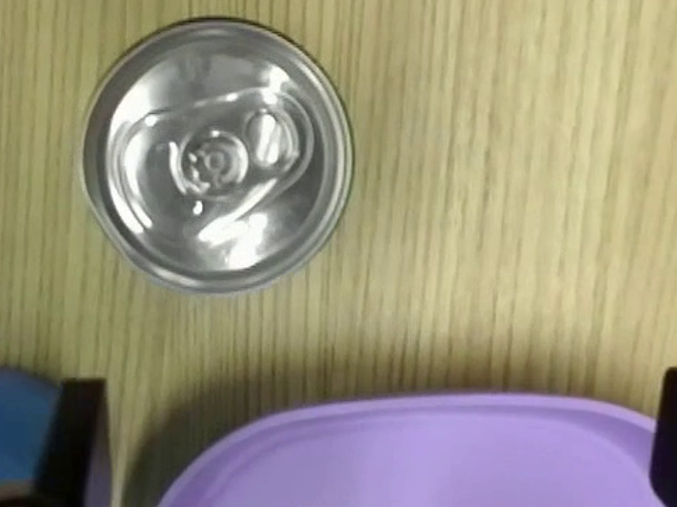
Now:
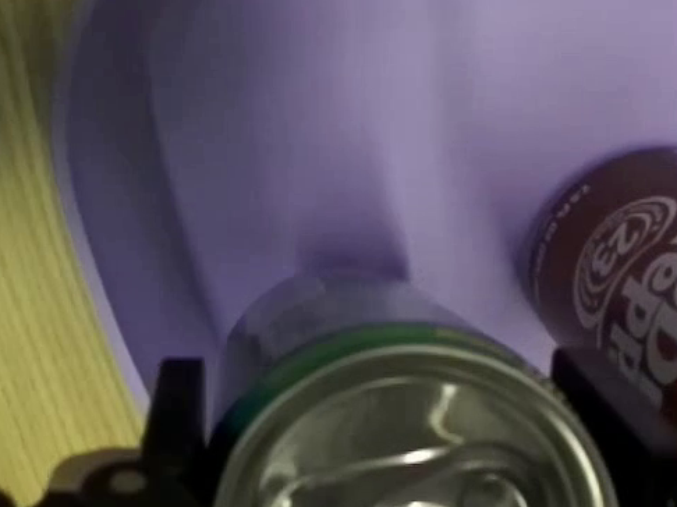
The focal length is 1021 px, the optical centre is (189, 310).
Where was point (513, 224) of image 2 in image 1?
out of view
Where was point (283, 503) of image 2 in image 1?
out of view
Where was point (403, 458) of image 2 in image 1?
out of view
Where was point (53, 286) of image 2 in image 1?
out of view
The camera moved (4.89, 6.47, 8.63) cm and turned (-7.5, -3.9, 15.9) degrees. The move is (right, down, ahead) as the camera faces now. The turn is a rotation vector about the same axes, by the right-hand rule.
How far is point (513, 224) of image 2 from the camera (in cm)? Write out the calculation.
Same point in image 1: out of view, so can't triangulate
Depth ≈ 25.3 cm
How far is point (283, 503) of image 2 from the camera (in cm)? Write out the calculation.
Same point in image 1: out of view, so can't triangulate
Depth ≈ 14.6 cm
